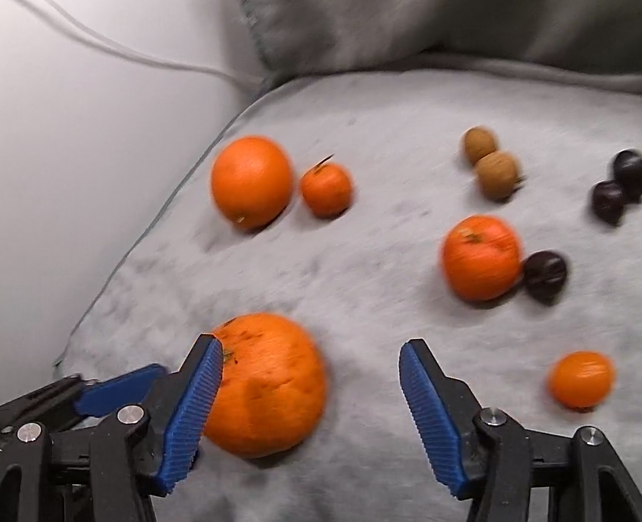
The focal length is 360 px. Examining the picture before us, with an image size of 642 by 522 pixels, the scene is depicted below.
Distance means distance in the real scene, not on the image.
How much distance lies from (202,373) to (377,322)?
111mm

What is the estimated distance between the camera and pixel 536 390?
0.131 m

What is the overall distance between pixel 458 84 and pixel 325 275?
202 millimetres

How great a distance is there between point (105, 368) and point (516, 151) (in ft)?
1.170

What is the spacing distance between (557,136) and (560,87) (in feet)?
0.218

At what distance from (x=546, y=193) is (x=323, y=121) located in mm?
214

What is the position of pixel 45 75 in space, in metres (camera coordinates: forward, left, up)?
(0.242, 0.267, 0.179)

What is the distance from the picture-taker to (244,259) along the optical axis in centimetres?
26.1

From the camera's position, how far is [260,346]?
0.150 meters

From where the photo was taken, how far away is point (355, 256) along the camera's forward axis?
0.220 metres

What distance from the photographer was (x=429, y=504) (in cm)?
12.2

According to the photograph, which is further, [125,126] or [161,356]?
[125,126]

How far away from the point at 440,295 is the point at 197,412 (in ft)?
0.440

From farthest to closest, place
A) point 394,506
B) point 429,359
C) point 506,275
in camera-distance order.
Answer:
point 506,275
point 394,506
point 429,359

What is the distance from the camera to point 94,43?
26.7 centimetres

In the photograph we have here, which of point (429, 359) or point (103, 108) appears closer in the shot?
point (429, 359)

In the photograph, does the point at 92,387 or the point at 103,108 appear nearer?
the point at 92,387

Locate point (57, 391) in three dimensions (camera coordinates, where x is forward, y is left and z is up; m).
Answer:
(0.162, 0.154, -0.079)

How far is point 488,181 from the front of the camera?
7.40 inches

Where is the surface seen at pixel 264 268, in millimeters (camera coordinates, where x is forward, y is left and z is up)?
(248, 39, -5)

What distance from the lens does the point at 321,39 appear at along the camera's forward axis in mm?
336

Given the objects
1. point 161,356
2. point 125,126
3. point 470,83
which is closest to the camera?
point 161,356

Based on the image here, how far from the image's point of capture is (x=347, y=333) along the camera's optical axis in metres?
0.191
